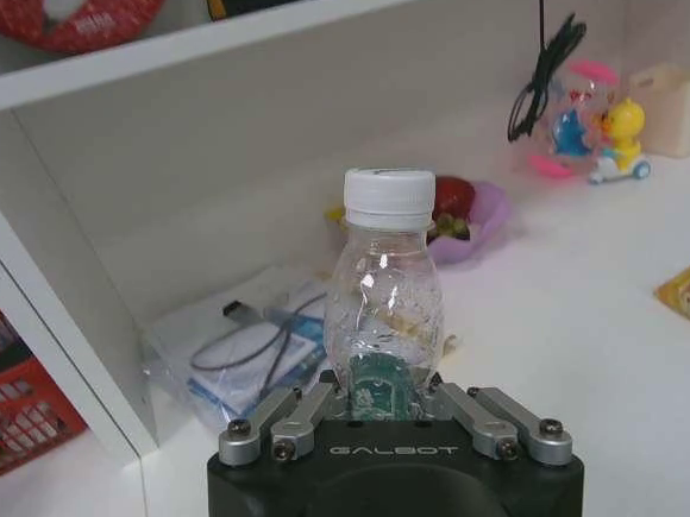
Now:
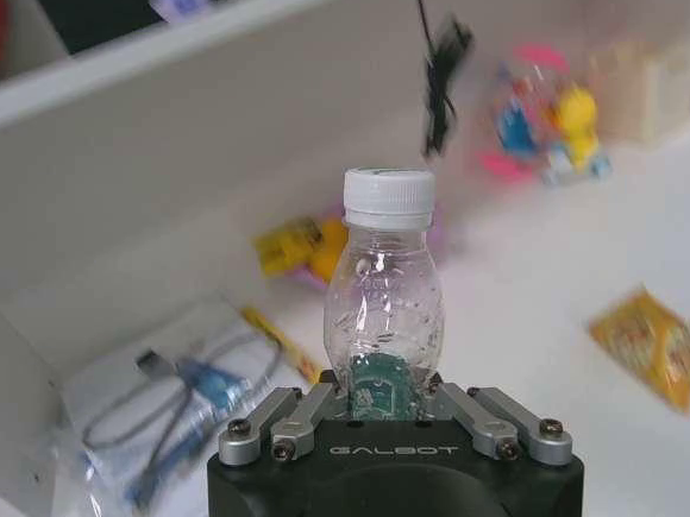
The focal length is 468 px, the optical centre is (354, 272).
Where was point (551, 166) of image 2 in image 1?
[598, 168]
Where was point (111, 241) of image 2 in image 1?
[205, 197]
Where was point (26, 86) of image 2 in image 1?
[240, 22]
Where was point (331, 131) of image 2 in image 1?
[406, 119]
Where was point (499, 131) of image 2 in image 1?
[553, 134]
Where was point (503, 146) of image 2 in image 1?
[556, 147]
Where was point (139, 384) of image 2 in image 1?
[234, 326]
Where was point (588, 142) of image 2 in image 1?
[633, 148]
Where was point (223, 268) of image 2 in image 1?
[296, 235]
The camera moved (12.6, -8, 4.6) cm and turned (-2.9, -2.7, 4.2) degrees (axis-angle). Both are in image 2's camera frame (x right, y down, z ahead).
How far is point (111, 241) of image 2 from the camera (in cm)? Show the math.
Match in image 1: (205, 197)
Lens distortion: small
With the camera's turn undone = (205, 197) rotated by (2.9, 2.7, -4.2) degrees = (222, 184)
Parallax in x = 222 − 111 = 111 px
Pixels from centre = 222 − 354 = -132 px
Depth = (focal length × move right − pixels from centre × move ahead) ÷ parallax = (468 × 12.6 − (-132) × 4.6) ÷ 111 = (5896.8 − (-607.2)) ÷ 111 = 6504 ÷ 111 = 58.6 cm
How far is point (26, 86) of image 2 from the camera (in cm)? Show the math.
Match in image 1: (240, 22)
Lens distortion: small
With the camera's turn undone = (240, 22) rotated by (2.9, 2.7, -4.2) degrees = (241, 2)
Parallax in x = 241 − 26 = 215 px
Pixels from centre = 241 − 354 = -113 px
Depth = (focal length × move right − pixels from centre × move ahead) ÷ parallax = (468 × 12.6 − (-113) × 4.6) ÷ 215 = (5896.8 − (-519.8)) ÷ 215 = 6416.6 ÷ 215 = 29.8 cm
